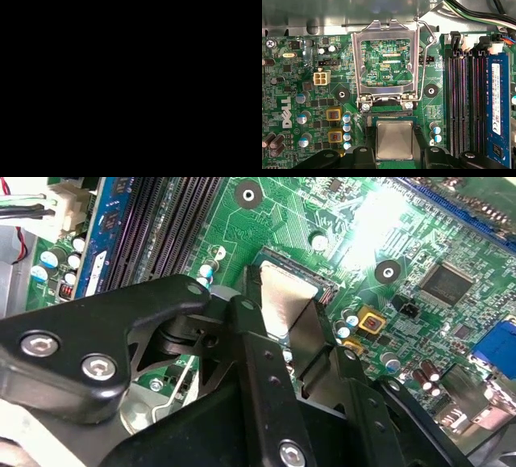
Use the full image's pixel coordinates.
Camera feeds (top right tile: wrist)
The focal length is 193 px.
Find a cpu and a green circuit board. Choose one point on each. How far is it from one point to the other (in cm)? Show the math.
Cpu: at (395, 139), depth ≈ 15.5 cm
Green circuit board: at (301, 85), depth ≈ 16.0 cm
Difference in the image plane ≈ 8.9 cm
Depth difference = 16.0 − 15.5 = 0.5 cm
Distance = √(difference in the image plane² + depth difference²) = √(8.9² + 0.5²) = 8.9 cm
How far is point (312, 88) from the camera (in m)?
0.159
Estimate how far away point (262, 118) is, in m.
0.159
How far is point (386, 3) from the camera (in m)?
0.096
